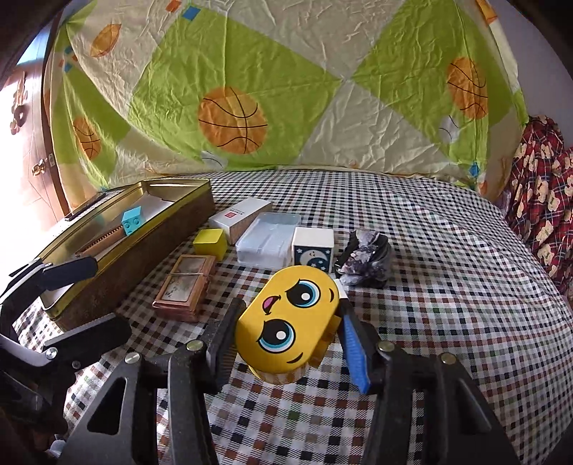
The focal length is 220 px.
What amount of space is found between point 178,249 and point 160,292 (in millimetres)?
94

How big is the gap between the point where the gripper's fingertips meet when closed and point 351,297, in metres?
0.075

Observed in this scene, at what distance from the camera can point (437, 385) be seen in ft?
0.174

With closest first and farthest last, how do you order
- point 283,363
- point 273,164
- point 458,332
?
point 283,363 → point 458,332 → point 273,164

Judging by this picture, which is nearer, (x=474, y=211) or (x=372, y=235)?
(x=372, y=235)

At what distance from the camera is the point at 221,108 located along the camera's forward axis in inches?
15.09

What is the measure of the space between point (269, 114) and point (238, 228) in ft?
0.933

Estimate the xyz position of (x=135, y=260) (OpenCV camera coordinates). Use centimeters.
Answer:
(-16.3, 1.5, 19.2)

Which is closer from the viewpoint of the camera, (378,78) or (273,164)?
(378,78)

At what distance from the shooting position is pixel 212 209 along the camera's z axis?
1.039 feet

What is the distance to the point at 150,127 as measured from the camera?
0.412 m

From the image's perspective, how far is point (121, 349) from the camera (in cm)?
13.1

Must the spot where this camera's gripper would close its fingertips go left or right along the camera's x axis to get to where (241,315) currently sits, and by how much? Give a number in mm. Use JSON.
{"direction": "left", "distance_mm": 24}

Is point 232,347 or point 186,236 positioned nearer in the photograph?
point 232,347

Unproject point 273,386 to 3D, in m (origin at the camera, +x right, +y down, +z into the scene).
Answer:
(-0.010, 0.090, 0.121)

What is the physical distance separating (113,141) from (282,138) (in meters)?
0.500

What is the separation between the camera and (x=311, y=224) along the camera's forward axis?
28.4cm

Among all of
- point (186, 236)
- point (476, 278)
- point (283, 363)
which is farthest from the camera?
point (186, 236)

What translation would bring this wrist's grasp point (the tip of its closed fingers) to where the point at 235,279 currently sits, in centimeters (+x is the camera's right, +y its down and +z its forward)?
(-5.3, -0.5, 7.7)

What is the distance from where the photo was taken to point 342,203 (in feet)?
1.107

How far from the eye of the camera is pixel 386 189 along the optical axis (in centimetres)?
37.1

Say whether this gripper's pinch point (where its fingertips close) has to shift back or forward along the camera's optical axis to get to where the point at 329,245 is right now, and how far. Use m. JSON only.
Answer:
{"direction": "forward", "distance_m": 0.065}

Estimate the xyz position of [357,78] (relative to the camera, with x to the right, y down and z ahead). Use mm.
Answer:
(136, -331, 326)

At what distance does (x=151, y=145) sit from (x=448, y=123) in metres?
0.727

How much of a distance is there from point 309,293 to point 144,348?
0.476ft

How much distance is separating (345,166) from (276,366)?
17.73 inches

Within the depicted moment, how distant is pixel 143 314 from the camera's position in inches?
6.50
